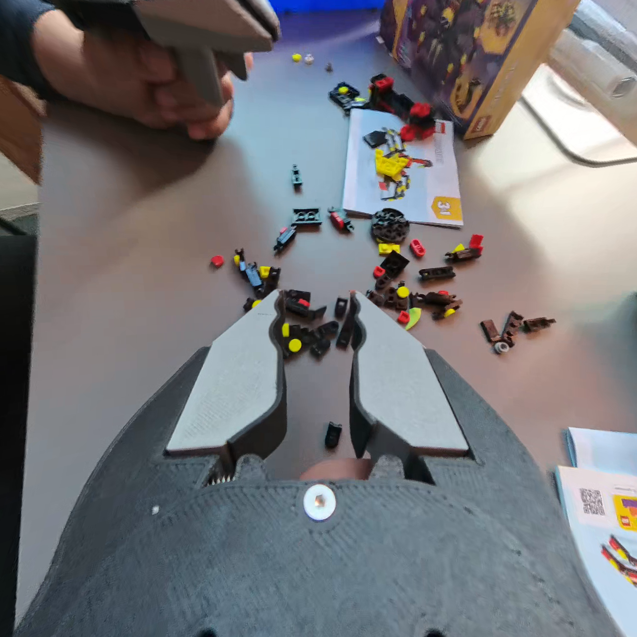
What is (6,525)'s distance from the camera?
22.1 cm

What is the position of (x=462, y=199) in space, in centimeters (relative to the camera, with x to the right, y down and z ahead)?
(12.9, -10.6, 24.0)

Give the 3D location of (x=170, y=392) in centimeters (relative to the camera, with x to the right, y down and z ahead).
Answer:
(-4.2, 2.1, 7.6)

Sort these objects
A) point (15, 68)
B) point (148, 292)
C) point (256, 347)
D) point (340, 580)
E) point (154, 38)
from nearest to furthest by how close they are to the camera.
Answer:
point (340, 580)
point (256, 347)
point (154, 38)
point (148, 292)
point (15, 68)

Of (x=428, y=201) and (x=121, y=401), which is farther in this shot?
(x=428, y=201)

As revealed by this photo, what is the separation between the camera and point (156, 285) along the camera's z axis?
19.4 cm

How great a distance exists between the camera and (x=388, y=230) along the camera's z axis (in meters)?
0.216

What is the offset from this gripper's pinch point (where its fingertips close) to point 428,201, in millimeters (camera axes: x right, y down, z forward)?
(97, -89, 82)

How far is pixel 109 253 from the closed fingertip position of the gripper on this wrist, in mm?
167

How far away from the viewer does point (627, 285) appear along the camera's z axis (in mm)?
214

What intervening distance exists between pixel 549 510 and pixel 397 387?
0.038 metres

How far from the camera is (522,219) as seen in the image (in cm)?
23.5

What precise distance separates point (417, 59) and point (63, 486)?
1.522 ft

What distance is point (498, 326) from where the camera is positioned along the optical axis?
19.5 centimetres

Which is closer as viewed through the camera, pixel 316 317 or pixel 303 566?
pixel 303 566

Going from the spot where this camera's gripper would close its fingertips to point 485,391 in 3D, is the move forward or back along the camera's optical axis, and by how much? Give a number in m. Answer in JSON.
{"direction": "forward", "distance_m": 0.024}

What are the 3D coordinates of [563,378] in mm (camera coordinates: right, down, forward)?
(168, 41, 183)

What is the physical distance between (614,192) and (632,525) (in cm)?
27.6

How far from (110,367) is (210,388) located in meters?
0.138

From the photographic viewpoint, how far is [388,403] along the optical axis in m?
0.074

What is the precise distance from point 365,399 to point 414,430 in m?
0.014

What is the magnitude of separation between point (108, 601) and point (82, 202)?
276 millimetres

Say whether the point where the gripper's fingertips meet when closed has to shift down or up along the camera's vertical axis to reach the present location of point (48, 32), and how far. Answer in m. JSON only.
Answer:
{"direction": "up", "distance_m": 0.207}

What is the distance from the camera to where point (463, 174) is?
0.252m

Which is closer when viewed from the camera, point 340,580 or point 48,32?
point 340,580

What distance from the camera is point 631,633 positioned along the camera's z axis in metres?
0.132

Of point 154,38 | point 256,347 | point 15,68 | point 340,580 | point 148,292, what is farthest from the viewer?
point 15,68
